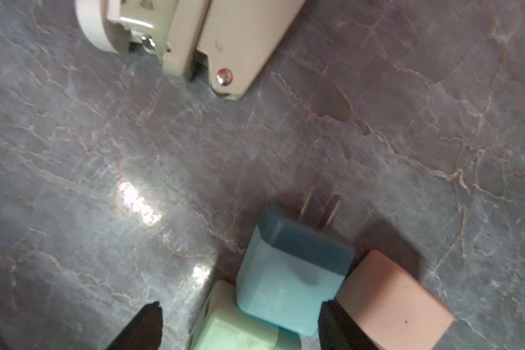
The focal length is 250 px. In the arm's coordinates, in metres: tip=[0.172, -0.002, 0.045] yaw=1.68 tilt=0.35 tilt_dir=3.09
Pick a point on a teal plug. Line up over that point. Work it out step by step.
Teal plug: pixel (290, 279)
Going straight down, the gripper lands at: (238, 286)
Gap right in the image ≈ 0.023 m
Gap up in the image ≈ 0.005 m
Image right, in the arm's axes = (cos(yaw), sin(yaw)) = (cos(1.68), sin(1.68)) = (-0.109, 0.994)
Image up, in the arm's axes = (-sin(yaw), cos(yaw)) = (-0.994, -0.109)
Move = gap right × image right + gap up × image up = 0.023 × (-0.109, 0.994) + 0.005 × (-0.994, -0.109) = (-0.007, 0.022) m
Goal = tip + move = (0.172, -0.002) + (-0.007, 0.022) = (0.165, 0.020) m
Distance to move = √((-0.007)² + 0.022²) = 0.023 m
Lined up already (within 0.02 m)? 0.023 ≥ 0.02, so no
